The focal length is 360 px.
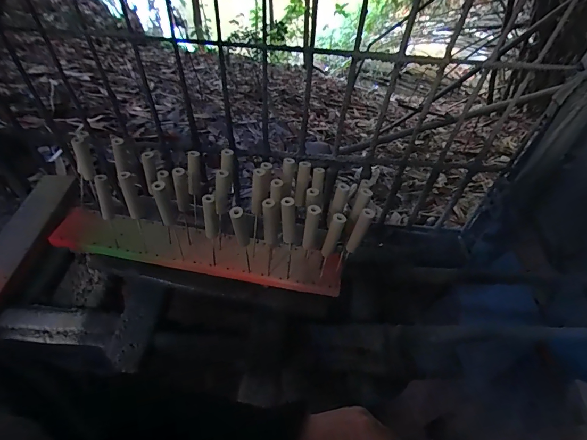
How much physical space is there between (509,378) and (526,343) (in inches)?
5.82

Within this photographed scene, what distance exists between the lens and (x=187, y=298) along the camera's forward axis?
0.651m

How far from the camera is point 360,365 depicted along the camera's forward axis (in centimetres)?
66.3

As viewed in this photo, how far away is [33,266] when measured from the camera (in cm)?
81.1

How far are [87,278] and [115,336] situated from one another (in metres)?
0.249

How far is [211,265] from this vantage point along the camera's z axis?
663mm

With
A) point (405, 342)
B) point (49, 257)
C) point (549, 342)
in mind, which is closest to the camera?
point (405, 342)

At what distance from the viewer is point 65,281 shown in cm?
81.2

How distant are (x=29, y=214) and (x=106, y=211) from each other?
384 mm

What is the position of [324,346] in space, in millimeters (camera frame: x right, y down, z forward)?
(57, 232, 658)

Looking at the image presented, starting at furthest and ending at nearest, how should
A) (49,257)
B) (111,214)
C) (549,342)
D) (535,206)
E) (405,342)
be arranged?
(535,206)
(549,342)
(49,257)
(405,342)
(111,214)

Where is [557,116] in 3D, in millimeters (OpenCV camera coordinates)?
(667, -261, 917)

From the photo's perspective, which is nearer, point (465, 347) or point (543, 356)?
point (543, 356)

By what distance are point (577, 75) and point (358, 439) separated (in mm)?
965

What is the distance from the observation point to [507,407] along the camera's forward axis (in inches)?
42.66

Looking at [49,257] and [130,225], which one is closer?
[130,225]

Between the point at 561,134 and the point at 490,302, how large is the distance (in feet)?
1.561

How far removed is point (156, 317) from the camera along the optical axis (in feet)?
2.151

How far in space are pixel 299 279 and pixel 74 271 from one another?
0.556 m

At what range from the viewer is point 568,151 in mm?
934

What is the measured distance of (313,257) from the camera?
68.5 centimetres

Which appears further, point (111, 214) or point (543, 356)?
point (543, 356)

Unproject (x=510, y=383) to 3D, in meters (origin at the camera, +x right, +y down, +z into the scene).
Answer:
(0.639, 0.481, 1.067)
